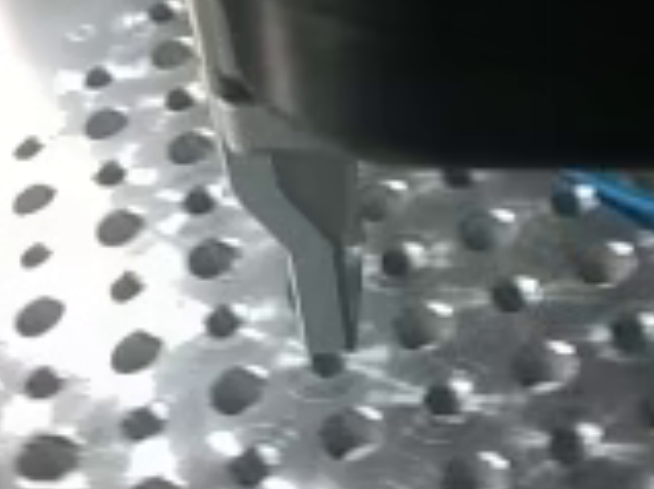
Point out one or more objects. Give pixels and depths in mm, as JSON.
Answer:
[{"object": "table", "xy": [14, 355], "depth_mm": 204}]

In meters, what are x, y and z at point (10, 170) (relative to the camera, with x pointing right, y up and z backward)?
(-0.056, 0.013, -0.235)

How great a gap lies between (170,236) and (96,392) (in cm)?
3.1

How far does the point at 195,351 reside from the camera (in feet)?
0.64

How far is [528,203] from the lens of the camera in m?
0.19

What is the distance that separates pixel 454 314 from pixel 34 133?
0.315 feet

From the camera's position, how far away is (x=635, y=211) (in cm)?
18.7

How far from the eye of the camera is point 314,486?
172 millimetres

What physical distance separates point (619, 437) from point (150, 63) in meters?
0.12

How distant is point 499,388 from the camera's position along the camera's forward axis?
0.17 metres

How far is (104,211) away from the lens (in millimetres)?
221

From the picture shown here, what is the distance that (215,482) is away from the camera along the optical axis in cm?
17.7

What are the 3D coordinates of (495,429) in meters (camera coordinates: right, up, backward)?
(0.023, -0.025, -0.169)

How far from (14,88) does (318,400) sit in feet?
0.35

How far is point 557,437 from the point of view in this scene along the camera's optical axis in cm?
16.6
